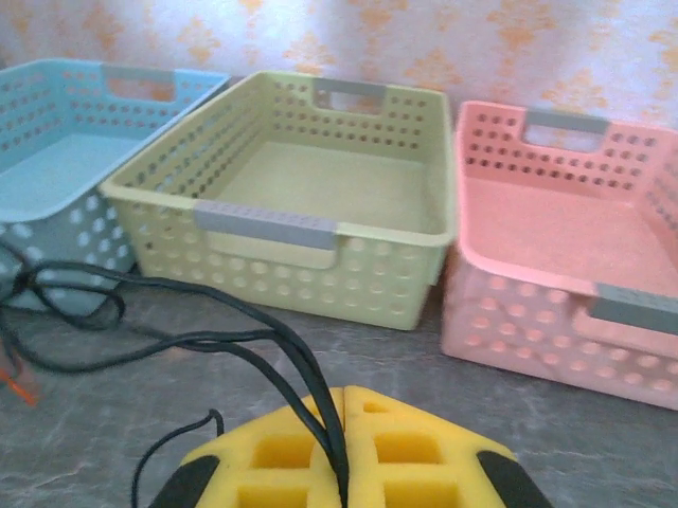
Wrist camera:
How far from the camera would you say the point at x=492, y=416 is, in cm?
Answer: 22.8
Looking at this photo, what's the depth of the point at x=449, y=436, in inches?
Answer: 2.7
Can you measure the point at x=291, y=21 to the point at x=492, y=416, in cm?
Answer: 43.6
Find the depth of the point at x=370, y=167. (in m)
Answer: 0.458
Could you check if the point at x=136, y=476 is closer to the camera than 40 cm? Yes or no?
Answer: yes
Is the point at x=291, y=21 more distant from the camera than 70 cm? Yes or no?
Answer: no
